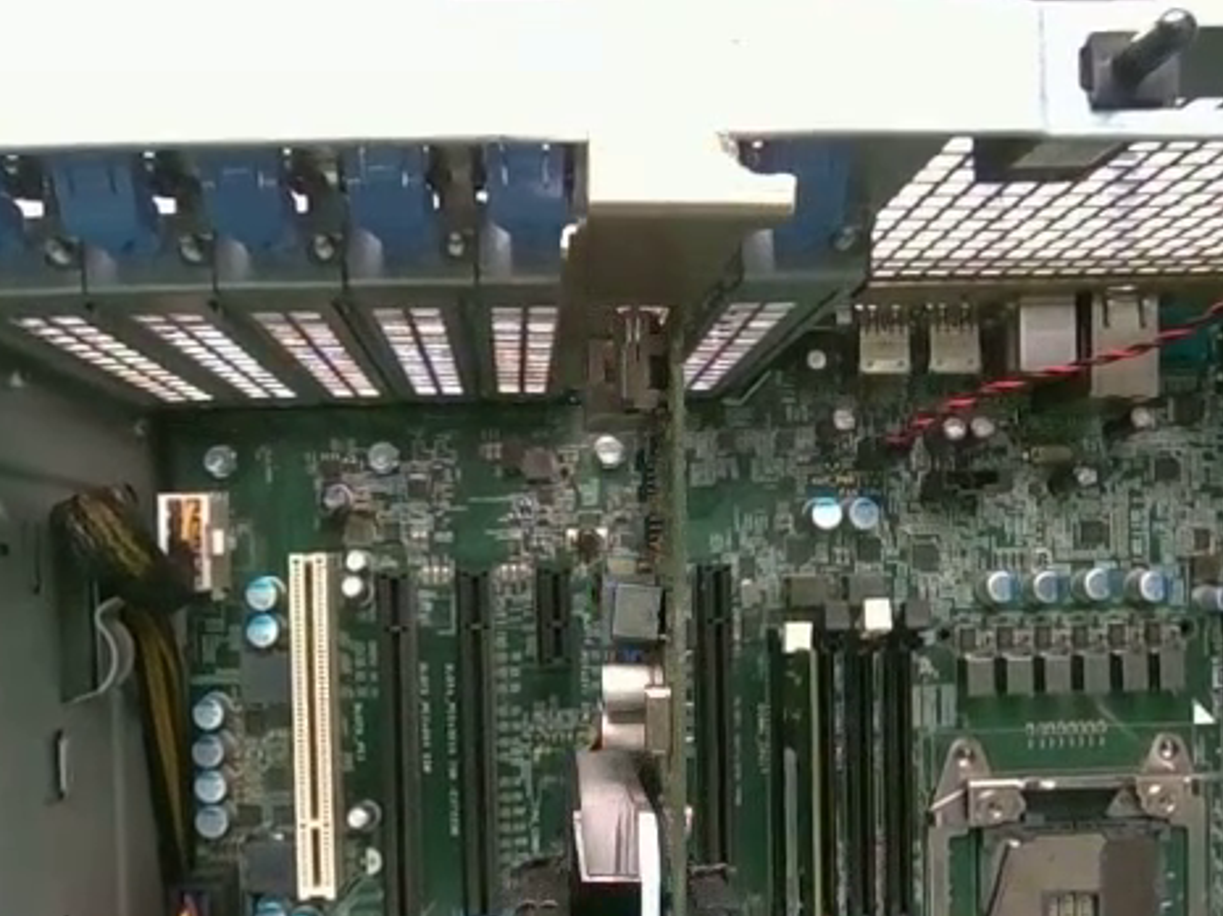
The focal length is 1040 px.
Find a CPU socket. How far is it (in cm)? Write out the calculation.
Pixel: (1074, 904)
Endpoints: (924, 903), (1205, 899)
Size in pixels = √((1205 − 924)² + (903 − 899)²) = 281 px
Actual size ≈ 7.7 cm
Distance from the camera = focal length × actual size / size in pixels = 1040 × 7.7 / 281 = 28.5 cm
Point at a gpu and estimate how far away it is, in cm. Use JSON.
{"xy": [616, 869], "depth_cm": 13.4}
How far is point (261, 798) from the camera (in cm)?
26.6
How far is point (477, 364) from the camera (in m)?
0.22
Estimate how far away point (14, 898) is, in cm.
19.0
